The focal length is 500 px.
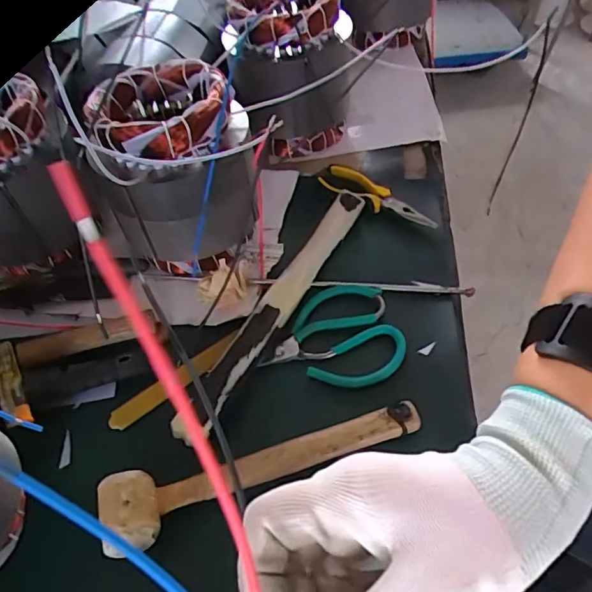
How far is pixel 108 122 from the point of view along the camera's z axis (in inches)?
17.33

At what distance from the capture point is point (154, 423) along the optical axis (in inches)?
17.79

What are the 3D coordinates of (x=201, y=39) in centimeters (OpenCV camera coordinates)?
(-13.3, -36.2, 71.2)

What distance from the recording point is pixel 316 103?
553 mm

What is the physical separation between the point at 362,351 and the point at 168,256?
218mm

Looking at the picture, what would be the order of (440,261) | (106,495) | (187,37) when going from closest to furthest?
(106,495) → (440,261) → (187,37)

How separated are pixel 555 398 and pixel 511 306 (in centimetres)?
153.2

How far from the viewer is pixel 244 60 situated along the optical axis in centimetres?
59.7

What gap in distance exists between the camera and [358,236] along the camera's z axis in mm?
593

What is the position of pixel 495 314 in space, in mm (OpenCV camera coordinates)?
(644, 61, 1629)

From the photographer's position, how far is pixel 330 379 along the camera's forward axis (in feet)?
1.540

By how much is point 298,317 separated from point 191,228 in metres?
0.137

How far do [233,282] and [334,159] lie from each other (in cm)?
27.0

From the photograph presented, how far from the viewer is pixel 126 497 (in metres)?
0.380

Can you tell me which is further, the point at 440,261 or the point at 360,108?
the point at 360,108

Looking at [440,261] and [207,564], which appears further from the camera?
[440,261]

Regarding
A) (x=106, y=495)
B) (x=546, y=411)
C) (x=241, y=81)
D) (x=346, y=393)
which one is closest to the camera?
(x=546, y=411)

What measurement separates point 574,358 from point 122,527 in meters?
0.325

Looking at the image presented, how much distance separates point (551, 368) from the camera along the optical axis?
0.743 ft

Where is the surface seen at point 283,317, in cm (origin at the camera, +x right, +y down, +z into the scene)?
(-1.2, 2.1, 49.1)

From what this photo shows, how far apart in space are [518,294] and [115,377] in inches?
57.98

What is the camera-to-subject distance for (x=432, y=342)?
492 mm

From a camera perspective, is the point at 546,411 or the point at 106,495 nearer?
the point at 546,411
